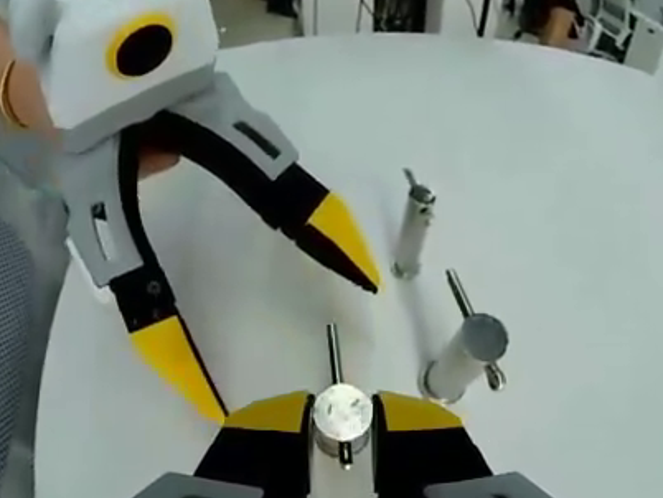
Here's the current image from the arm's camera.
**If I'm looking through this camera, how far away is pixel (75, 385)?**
16.2 cm

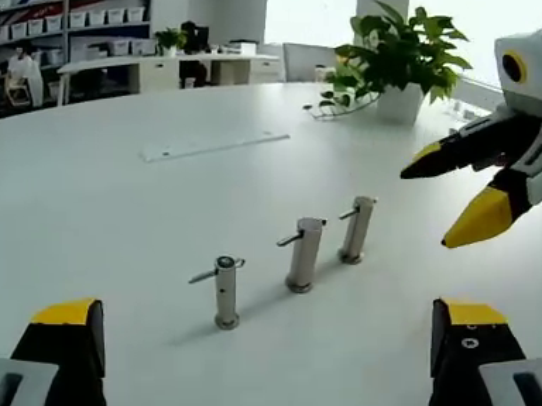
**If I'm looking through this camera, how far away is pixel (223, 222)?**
32.9 cm

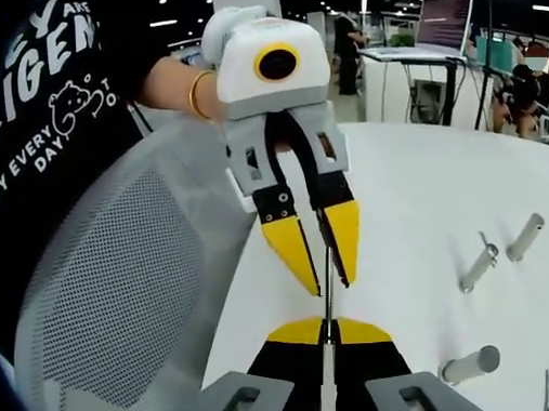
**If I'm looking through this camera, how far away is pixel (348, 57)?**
286.2 cm

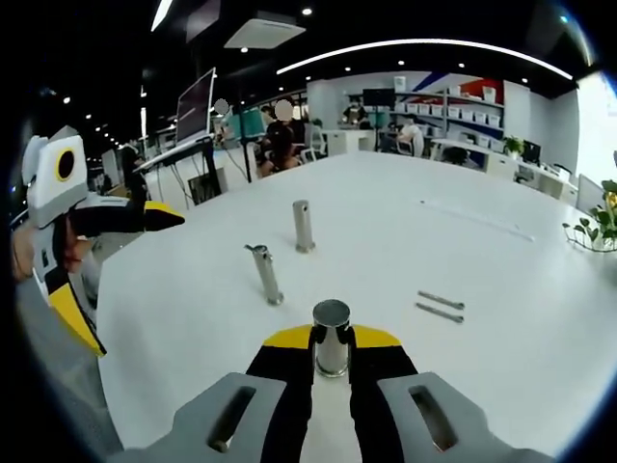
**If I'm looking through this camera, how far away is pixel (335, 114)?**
511.7 cm

